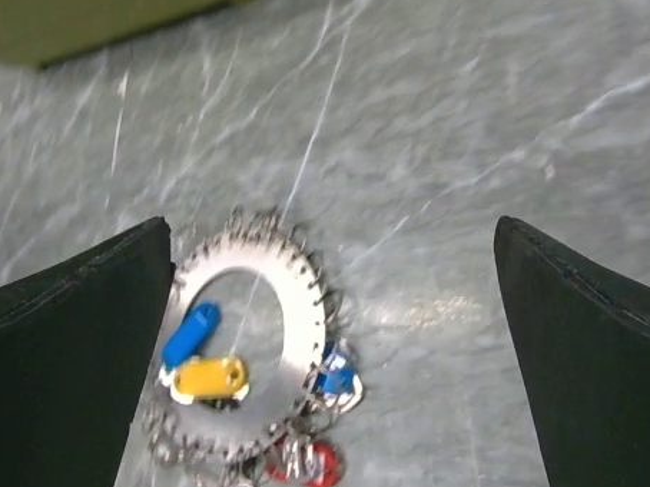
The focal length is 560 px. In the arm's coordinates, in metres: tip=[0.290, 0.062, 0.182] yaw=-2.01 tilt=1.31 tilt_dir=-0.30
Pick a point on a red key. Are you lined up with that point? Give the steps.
Red key: pixel (317, 466)
Going straight down, the gripper lands at: (497, 313)
Offset right in the image ≈ -0.103 m
Offset up in the image ≈ -0.076 m
Image right, in the arm's axes = (cos(yaw), sin(yaw)) = (cos(-2.01), sin(-2.01)) = (-0.425, -0.905)
Image up, in the arm's axes = (-sin(yaw), cos(yaw)) = (0.905, -0.425)
Move = offset right × image right + offset up × image up = -0.103 × (-0.425, -0.905) + (-0.076) × (0.905, -0.425) = (-0.025, 0.126) m
Goal = tip + move = (0.290, 0.062) + (-0.025, 0.126) = (0.265, 0.188) m
Distance to move = √((-0.025)² + 0.126²) = 0.128 m
Lined up (within 0.02 m)? 0.128 ≥ 0.02, so no
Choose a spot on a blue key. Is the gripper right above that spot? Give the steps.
Blue key: pixel (192, 331)
Going straight down, the gripper lands at: (497, 313)
Offset right in the image ≈ -0.193 m
Offset up in the image ≈ -0.002 m
Image right, in the arm's axes = (cos(yaw), sin(yaw)) = (cos(-2.01), sin(-2.01)) = (-0.425, -0.905)
Image up, in the arm's axes = (-sin(yaw), cos(yaw)) = (0.905, -0.425)
Move = offset right × image right + offset up × image up = -0.193 × (-0.425, -0.905) + (-0.002) × (0.905, -0.425) = (0.080, 0.176) m
Goal = tip + move = (0.290, 0.062) + (0.080, 0.176) = (0.370, 0.238) m
Distance to move = √(0.080² + 0.176²) = 0.193 m
Lined up (within 0.02 m)? 0.193 ≥ 0.02, so no
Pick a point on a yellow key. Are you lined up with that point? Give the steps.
Yellow key: pixel (209, 378)
Going straight down, the gripper lands at: (497, 313)
Offset right in the image ≈ -0.175 m
Offset up in the image ≈ -0.032 m
Image right, in the arm's axes = (cos(yaw), sin(yaw)) = (cos(-2.01), sin(-2.01)) = (-0.425, -0.905)
Image up, in the arm's axes = (-sin(yaw), cos(yaw)) = (0.905, -0.425)
Move = offset right × image right + offset up × image up = -0.175 × (-0.425, -0.905) + (-0.032) × (0.905, -0.425) = (0.045, 0.172) m
Goal = tip + move = (0.290, 0.062) + (0.045, 0.172) = (0.335, 0.234) m
Distance to move = √(0.045² + 0.172²) = 0.178 m
Lined up (within 0.02 m)? 0.178 ≥ 0.02, so no
